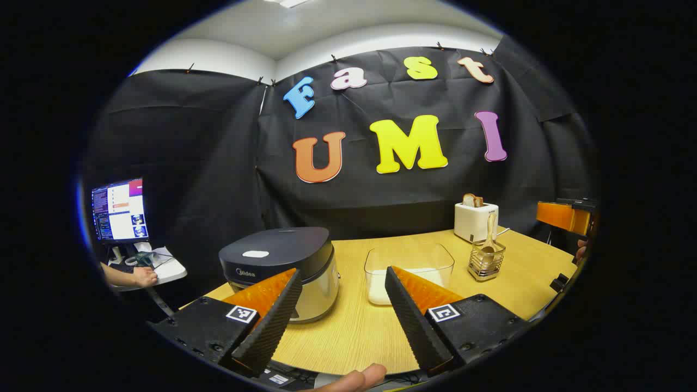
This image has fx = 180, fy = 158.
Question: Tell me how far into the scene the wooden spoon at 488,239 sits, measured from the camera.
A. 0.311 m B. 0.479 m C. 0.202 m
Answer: A.

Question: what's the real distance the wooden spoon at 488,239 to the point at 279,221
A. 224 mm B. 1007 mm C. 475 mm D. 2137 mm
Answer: B.

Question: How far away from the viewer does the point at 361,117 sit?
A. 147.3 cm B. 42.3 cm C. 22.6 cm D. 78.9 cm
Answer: D.

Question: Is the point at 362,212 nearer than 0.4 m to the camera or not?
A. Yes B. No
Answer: B.

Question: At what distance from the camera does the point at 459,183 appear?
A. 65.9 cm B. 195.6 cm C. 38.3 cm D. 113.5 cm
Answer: A.

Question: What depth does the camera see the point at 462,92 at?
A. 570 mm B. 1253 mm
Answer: A.

